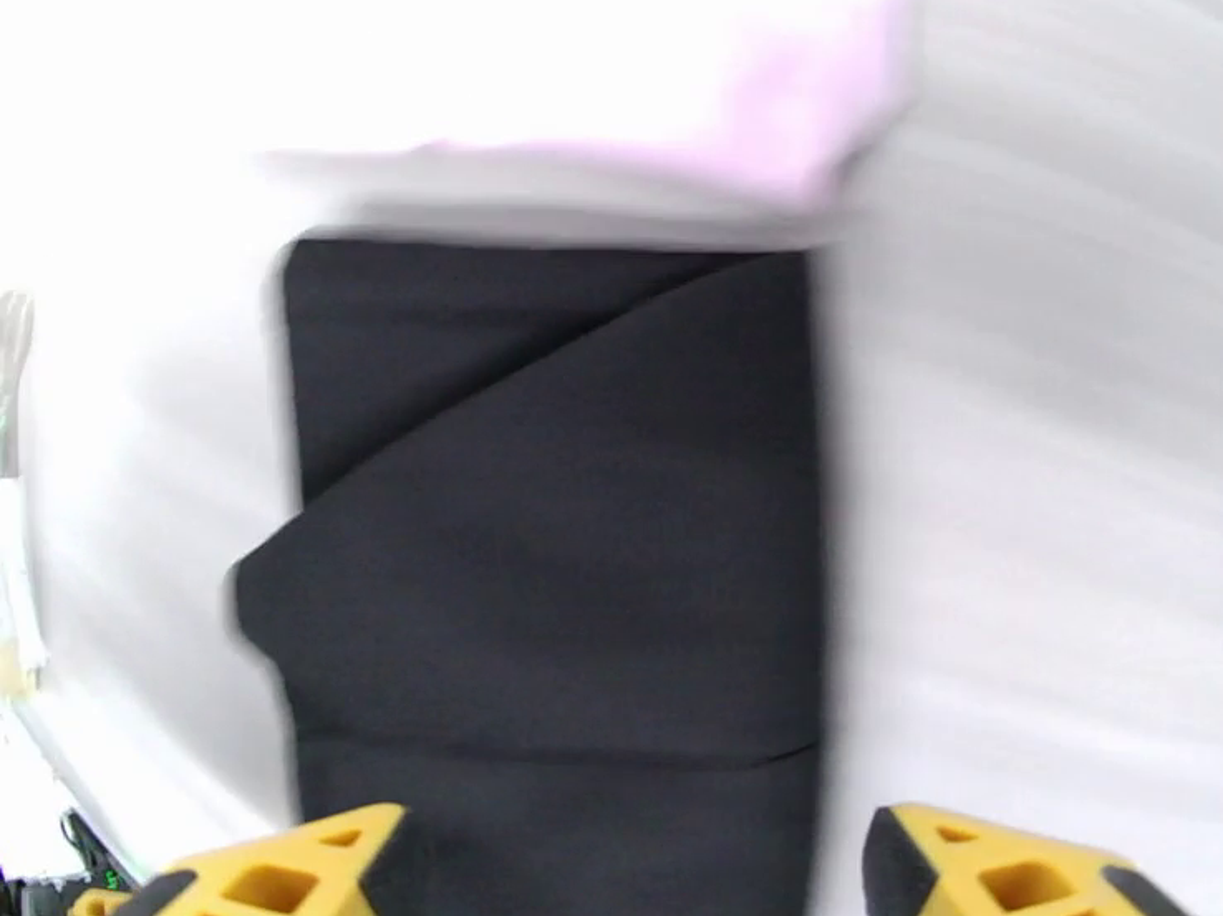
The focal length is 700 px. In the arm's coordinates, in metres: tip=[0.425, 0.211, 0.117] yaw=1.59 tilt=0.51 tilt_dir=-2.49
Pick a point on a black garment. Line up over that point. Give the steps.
Black garment: at (536, 608)
Where the gripper would land: (775, 670)
Error right in the picture ≈ -0.065 m
Error up in the picture ≈ 0.013 m
Picture right, in the arm's axes = (cos(yaw), sin(yaw)) = (cos(1.59), sin(1.59)) = (-0.019, 1.000)
Picture up, in the arm's axes = (-sin(yaw), cos(yaw)) = (-1.000, -0.019)
Move = error right * picture right + error up * picture up = -0.065 * (-0.019, 1.000) + 0.013 * (-1.000, -0.019) = (-0.012, -0.065) m
Target = tip + move = (0.425, 0.211) + (-0.012, -0.065) = (0.413, 0.146) m
Length of the move = sqrt((-0.012)^2 + (-0.065)^2) = 0.066 m
Lined up before moving (within 0.02 m)? 0.066 >= 0.02, so no
